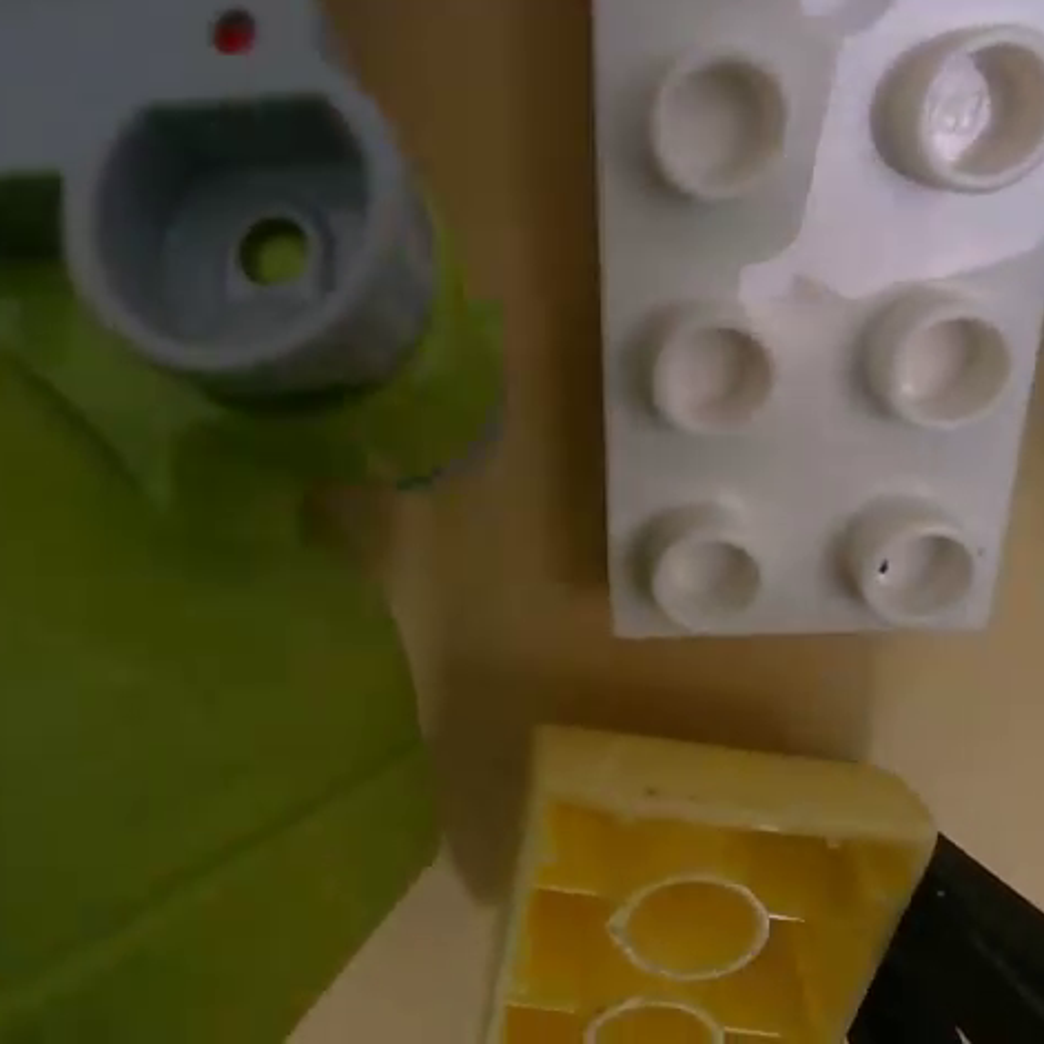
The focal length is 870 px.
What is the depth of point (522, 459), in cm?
8.0
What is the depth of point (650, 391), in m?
0.064
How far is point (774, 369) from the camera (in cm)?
6.2
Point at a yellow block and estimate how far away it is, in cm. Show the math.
Location: (712, 894)
Endpoints: (516, 884), (892, 931)
Apparent size = √((892 − 516)² + (931 − 884)²) = 379 px
Real size ≈ 3.4 cm
Depth = focal length × real size / apparent size = 870 × 3.4 / 379 = 7.8 cm
